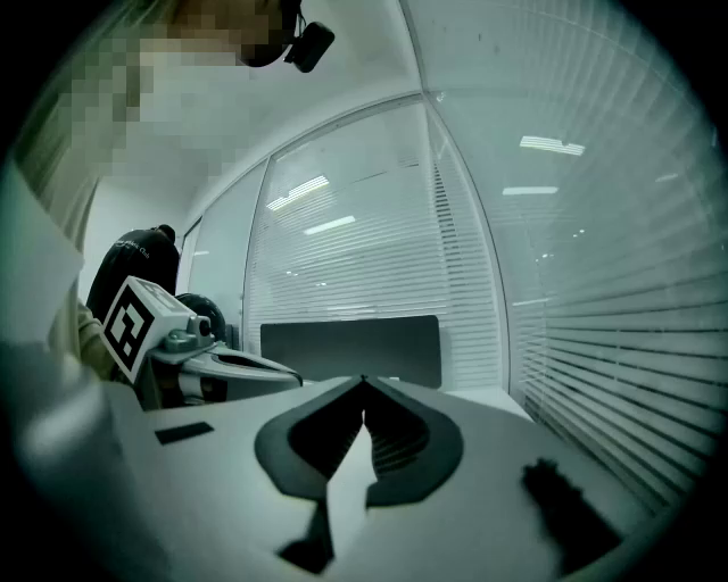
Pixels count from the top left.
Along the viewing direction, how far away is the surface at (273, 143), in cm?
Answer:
Roughly 108.2 cm.
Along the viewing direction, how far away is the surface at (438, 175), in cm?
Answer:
Roughly 62.3 cm.
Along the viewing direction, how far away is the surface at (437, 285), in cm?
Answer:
Roughly 57.1 cm.
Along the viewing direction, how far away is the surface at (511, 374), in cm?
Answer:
Roughly 43.0 cm.
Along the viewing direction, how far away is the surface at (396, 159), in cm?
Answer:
Roughly 69.4 cm.
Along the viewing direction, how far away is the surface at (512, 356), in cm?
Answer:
Roughly 43.7 cm.
